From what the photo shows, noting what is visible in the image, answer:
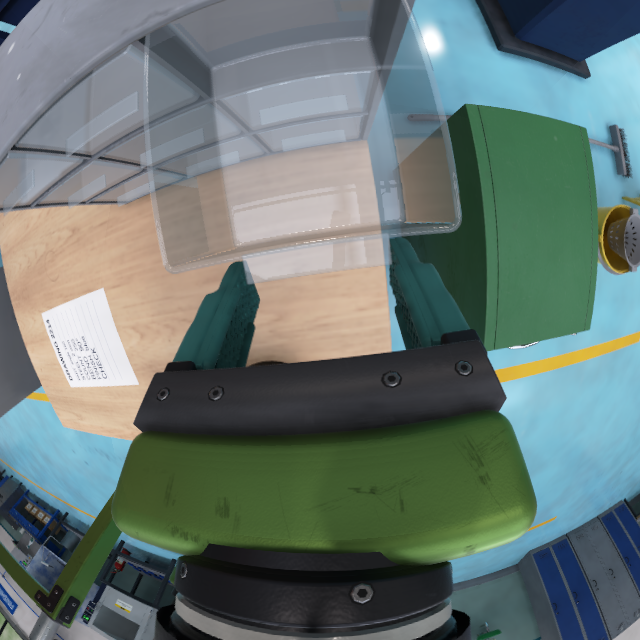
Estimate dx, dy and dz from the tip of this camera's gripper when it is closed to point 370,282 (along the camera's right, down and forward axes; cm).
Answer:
(7.2, -2.6, 23.9)

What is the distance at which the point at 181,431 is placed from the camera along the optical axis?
60 mm

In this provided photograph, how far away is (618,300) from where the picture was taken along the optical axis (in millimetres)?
916

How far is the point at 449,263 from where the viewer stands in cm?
52.7

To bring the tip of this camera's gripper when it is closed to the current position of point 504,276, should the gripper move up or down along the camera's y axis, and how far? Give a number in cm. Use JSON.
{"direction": "up", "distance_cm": 4.1}

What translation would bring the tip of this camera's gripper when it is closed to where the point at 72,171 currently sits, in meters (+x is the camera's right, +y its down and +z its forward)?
(-0.239, -0.117, 0.017)

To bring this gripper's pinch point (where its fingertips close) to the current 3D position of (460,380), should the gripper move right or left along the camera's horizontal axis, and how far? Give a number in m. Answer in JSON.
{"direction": "right", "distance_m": 0.032}

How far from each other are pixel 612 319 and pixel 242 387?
1879 millimetres

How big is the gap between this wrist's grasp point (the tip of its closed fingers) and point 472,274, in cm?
38.0

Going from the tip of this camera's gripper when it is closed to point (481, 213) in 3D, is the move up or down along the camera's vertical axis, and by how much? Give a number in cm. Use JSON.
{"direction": "up", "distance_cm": 13.2}

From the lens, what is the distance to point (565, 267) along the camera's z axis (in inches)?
13.83

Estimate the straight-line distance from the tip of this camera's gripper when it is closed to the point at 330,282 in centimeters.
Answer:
24.5

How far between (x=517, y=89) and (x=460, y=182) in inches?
38.60

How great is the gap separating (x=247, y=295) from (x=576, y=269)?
54.6cm

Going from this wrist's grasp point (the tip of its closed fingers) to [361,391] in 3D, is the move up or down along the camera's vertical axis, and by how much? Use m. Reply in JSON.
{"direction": "down", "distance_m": 0.043}

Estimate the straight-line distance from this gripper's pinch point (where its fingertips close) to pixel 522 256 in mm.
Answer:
387

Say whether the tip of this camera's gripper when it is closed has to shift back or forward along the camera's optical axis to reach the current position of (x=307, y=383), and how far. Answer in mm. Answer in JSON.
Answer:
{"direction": "back", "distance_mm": 87}

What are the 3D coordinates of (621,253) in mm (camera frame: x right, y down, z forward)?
(1206, -266, 628)

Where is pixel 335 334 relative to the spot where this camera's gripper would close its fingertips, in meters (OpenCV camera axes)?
(0.023, 0.049, 0.269)

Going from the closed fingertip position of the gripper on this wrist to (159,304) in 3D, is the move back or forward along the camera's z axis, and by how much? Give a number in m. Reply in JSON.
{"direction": "forward", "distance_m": 0.274}
